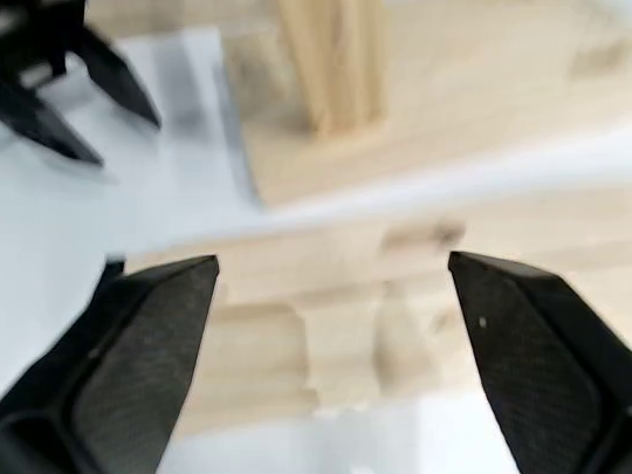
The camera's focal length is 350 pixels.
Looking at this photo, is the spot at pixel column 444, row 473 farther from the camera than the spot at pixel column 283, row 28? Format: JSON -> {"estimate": false}
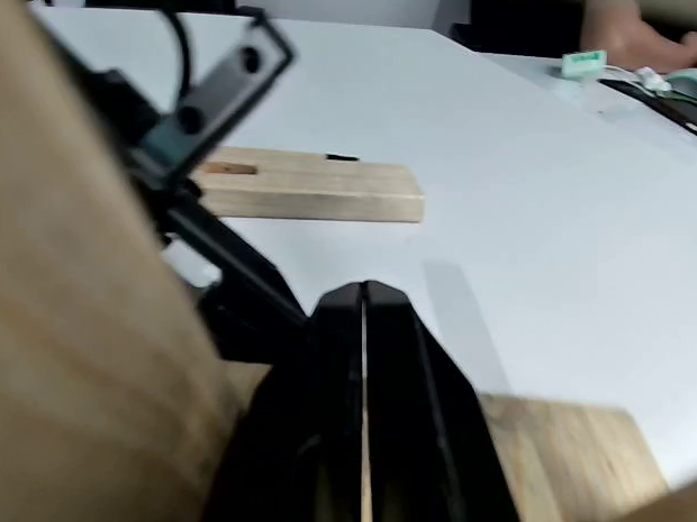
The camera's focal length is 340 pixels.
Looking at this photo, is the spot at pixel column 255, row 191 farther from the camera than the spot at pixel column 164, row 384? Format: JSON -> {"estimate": true}
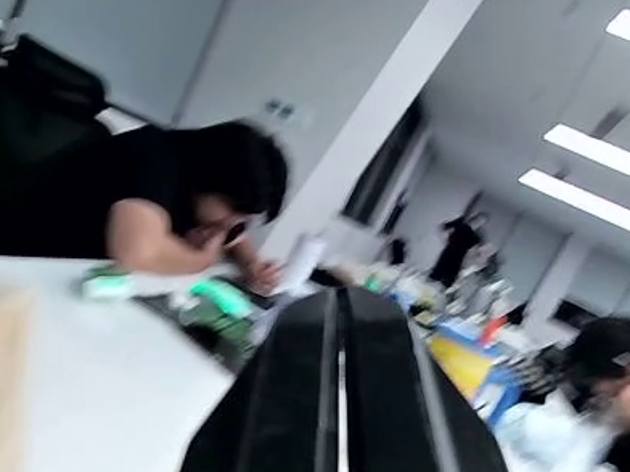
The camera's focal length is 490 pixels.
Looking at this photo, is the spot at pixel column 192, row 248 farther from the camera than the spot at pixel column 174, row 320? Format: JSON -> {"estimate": true}
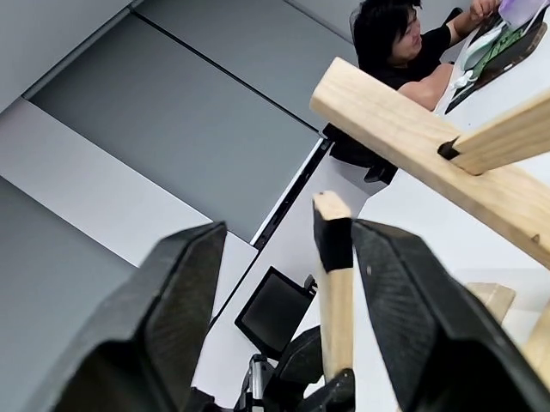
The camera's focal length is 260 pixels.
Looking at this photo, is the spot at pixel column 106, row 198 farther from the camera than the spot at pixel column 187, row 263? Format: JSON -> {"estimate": true}
